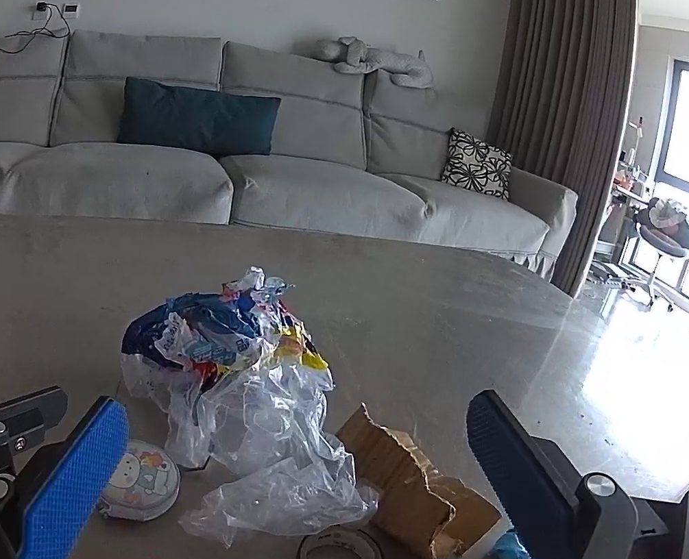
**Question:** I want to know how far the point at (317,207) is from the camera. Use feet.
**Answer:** Approximately 4.5 ft.

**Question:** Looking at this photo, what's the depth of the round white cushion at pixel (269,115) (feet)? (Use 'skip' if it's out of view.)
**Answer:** skip

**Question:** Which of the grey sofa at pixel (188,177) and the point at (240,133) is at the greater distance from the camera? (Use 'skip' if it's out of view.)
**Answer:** The point at (240,133).

